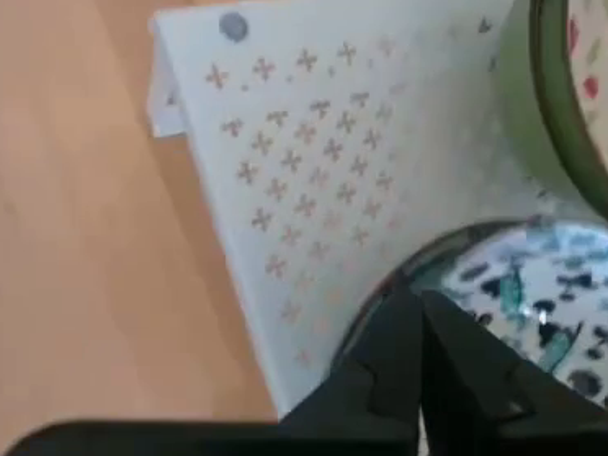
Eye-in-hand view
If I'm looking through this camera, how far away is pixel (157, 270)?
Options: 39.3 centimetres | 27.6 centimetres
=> 27.6 centimetres
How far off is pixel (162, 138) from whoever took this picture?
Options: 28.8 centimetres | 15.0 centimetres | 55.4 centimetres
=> 28.8 centimetres
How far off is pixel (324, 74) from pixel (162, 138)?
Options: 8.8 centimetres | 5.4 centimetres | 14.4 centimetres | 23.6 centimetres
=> 14.4 centimetres
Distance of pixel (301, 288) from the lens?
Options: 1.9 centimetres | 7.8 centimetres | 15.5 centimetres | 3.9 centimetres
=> 15.5 centimetres
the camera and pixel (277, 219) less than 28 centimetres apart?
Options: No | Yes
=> Yes
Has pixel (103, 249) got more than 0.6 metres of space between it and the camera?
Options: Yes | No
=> No
